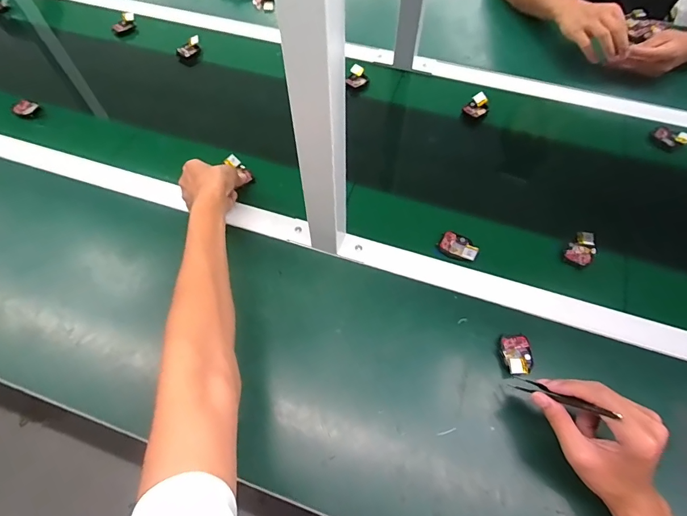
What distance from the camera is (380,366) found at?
51.6 cm

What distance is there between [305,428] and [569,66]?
2.985ft

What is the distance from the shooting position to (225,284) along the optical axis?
0.44 m

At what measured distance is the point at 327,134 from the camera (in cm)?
37.3

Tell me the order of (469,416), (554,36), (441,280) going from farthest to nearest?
(554,36) > (441,280) > (469,416)

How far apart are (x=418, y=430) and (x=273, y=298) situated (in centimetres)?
25.3

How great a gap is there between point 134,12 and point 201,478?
95.7 centimetres

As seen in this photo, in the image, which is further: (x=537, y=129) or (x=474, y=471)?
(x=537, y=129)

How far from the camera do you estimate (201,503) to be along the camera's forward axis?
24.8 cm

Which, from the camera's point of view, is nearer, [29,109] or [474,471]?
[474,471]

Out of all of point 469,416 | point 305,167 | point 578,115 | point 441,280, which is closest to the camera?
point 305,167

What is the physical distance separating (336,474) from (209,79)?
0.76 m

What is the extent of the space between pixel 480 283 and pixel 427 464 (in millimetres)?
236

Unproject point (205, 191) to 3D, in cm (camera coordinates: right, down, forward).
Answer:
(-16.7, -8.0, 47.6)

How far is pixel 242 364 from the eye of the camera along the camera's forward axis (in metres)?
0.52

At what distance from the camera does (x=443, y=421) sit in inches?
18.92

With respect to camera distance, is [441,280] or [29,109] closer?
[441,280]

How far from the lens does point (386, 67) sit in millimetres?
778

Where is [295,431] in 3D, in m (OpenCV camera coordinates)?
(-0.061, 0.219, 0.500)

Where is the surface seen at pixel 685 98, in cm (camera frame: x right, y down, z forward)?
(67.6, -31.5, 77.9)

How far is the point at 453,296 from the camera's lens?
527mm

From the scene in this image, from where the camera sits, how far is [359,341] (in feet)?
1.72
